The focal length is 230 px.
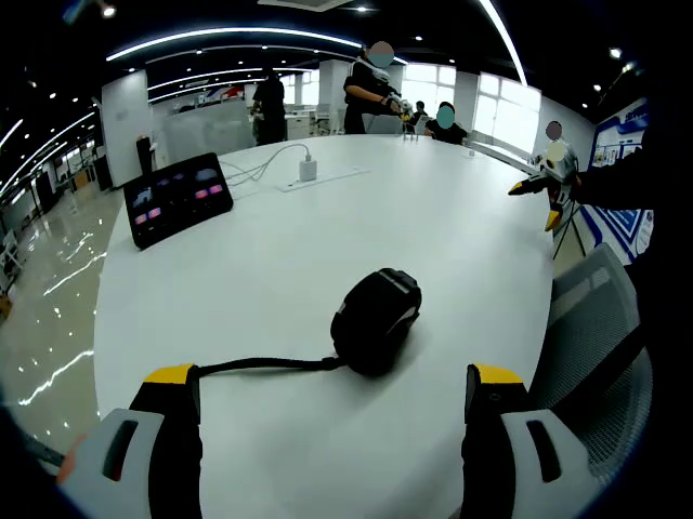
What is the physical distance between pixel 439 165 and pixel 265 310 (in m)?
0.94

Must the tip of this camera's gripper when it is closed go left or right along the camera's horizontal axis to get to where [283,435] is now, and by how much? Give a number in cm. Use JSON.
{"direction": "left", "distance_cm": 5.2}

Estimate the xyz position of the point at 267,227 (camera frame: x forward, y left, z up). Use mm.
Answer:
(393, 131, 65)

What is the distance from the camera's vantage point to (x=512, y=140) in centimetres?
339.8

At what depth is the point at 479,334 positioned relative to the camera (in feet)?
0.81

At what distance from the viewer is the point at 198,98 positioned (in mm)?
3930

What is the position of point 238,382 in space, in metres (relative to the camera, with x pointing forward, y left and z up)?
(0.182, 0.097, -0.113)

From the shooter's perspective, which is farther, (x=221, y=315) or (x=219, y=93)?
(x=219, y=93)

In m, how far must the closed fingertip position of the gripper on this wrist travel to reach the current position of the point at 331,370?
0.10

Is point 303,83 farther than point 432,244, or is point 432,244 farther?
point 303,83

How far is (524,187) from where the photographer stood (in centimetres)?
39.1

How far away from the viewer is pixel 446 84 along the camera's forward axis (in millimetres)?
3825

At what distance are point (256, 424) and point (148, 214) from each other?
0.43 meters

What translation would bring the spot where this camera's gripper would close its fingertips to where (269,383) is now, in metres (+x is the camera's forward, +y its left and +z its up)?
(0.070, 0.071, -0.054)

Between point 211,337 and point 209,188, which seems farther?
point 209,188

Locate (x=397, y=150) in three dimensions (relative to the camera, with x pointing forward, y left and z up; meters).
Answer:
(1.005, -0.281, 0.556)

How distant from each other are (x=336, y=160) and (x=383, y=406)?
767mm

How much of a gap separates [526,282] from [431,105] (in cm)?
609.8

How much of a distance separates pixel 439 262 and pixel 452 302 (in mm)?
83

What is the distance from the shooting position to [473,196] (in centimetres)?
61.8

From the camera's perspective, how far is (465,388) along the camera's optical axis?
19.2 centimetres

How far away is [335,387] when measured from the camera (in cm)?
18.9

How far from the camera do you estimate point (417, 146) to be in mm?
1202

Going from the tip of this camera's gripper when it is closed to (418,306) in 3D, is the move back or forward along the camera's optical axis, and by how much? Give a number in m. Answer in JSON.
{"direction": "forward", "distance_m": 0.084}

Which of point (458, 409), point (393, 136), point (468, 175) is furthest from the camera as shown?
point (393, 136)

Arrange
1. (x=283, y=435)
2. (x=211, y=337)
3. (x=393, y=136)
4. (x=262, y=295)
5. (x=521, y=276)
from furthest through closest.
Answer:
(x=393, y=136) > (x=521, y=276) > (x=262, y=295) > (x=211, y=337) > (x=283, y=435)

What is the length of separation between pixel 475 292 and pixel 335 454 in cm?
28.6
